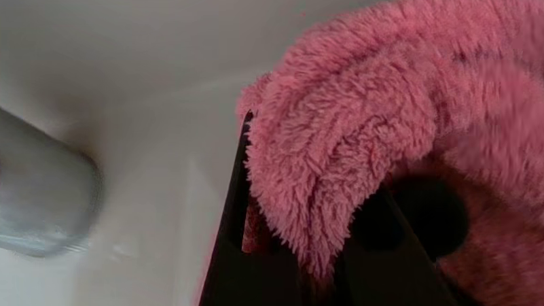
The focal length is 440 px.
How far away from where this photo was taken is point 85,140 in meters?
0.19

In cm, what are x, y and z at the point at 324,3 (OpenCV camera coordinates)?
(1.8, -5.3, 15.1)

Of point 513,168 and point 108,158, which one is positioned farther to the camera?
point 108,158

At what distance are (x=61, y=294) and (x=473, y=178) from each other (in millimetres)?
154

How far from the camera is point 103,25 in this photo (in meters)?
0.15

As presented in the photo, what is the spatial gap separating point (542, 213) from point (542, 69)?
0.04 m

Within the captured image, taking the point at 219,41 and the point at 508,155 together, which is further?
the point at 219,41

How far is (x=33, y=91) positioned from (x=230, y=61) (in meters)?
0.09

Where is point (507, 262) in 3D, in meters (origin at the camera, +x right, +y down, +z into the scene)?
(0.065, 0.030, 0.122)

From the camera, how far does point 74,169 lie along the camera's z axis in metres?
0.18

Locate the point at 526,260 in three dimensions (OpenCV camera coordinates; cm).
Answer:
(7.0, 2.9, 12.1)

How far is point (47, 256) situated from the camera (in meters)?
0.18

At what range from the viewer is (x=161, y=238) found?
0.541 ft

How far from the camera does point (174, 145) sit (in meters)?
0.18

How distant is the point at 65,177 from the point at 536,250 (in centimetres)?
16.4

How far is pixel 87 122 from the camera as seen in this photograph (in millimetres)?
194

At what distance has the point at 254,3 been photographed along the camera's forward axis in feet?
0.49

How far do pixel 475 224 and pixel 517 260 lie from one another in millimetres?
14

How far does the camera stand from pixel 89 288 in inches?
6.61

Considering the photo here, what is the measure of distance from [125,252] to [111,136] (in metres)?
0.05
